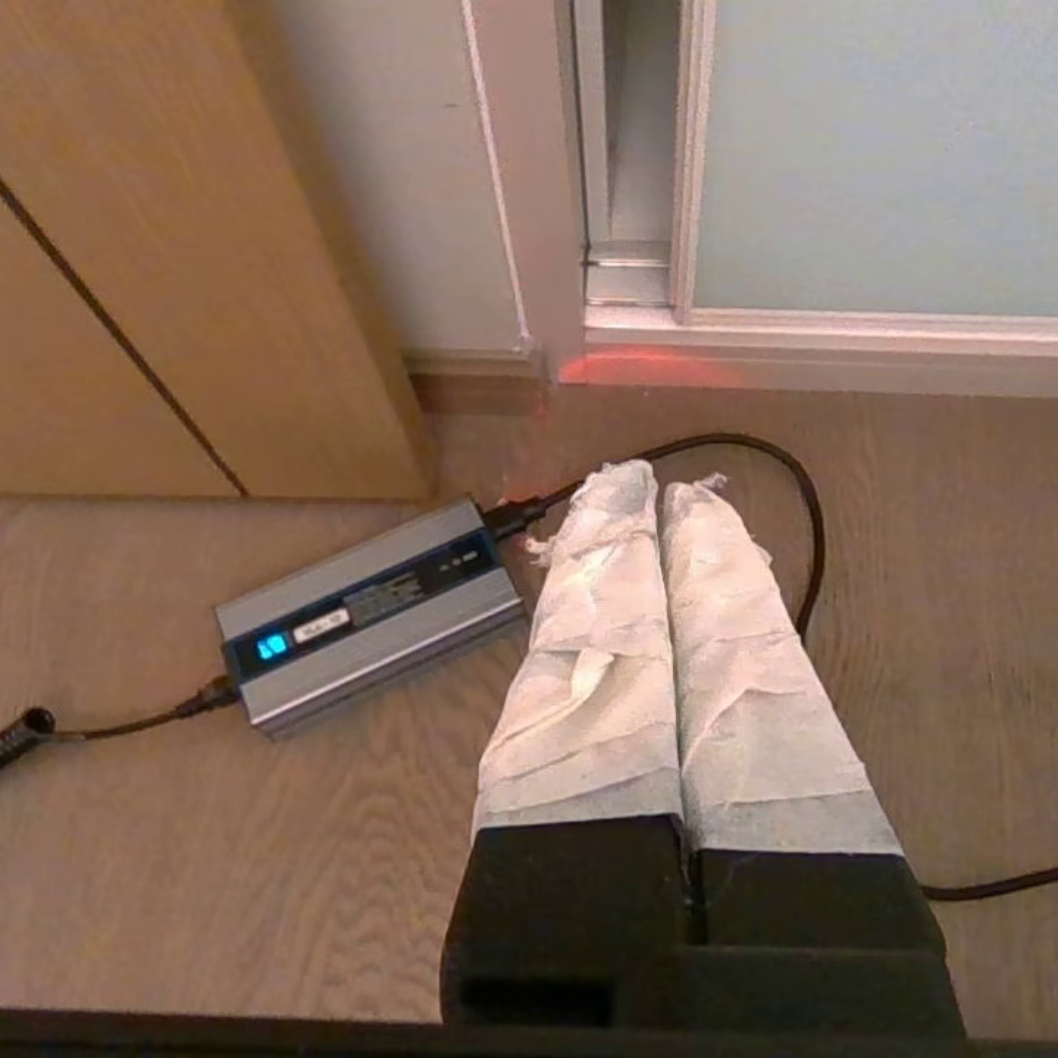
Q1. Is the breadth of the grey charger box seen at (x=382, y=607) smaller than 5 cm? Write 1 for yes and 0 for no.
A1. 0

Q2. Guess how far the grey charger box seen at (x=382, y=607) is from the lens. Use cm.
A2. ~75 cm

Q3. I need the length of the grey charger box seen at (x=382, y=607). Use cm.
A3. ~22 cm

